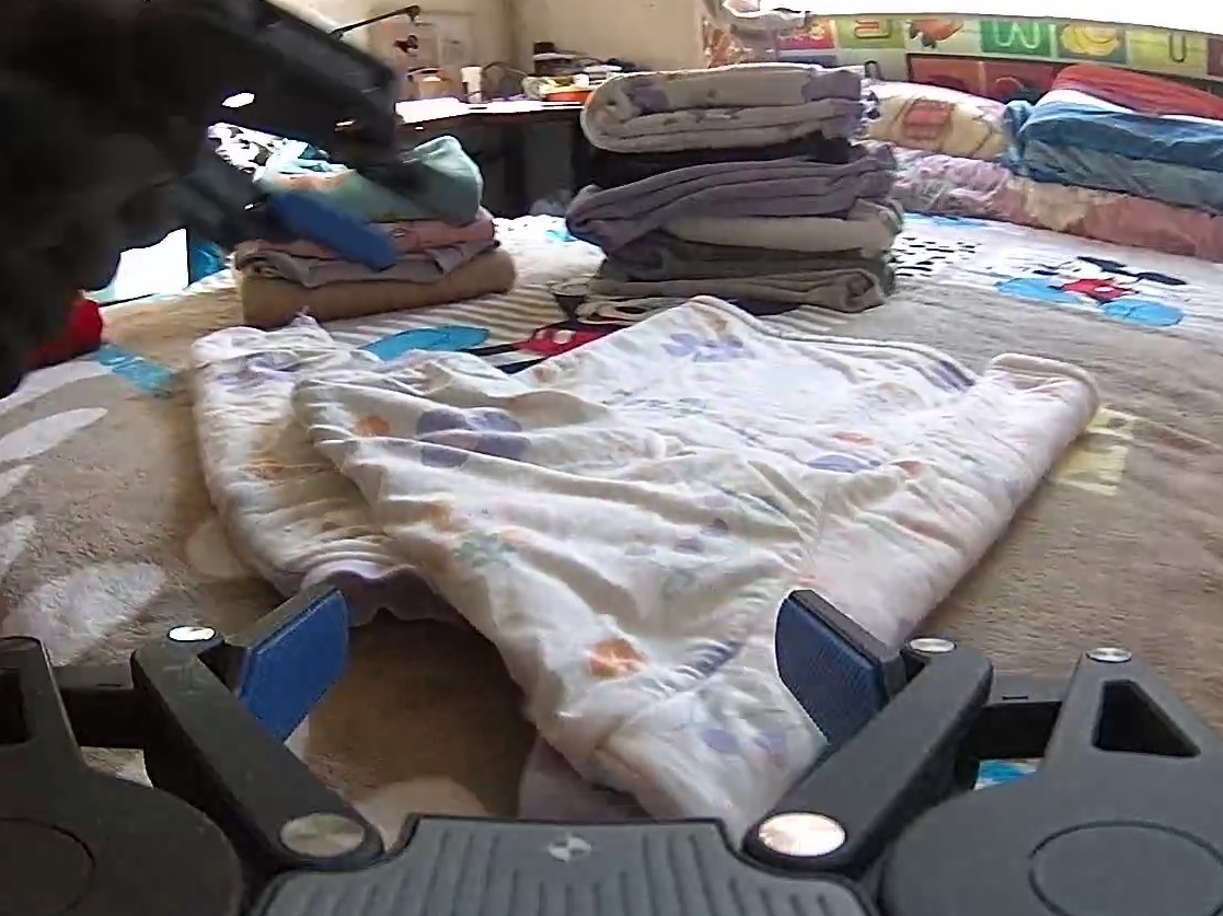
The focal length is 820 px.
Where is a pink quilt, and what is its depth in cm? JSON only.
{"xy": [939, 184], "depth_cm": 125.1}
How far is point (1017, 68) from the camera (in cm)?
144.0
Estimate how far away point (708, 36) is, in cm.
191.4
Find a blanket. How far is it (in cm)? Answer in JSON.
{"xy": [745, 105], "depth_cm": 64.4}
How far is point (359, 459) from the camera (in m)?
0.287
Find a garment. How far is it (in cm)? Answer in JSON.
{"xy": [270, 303], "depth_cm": 64.0}
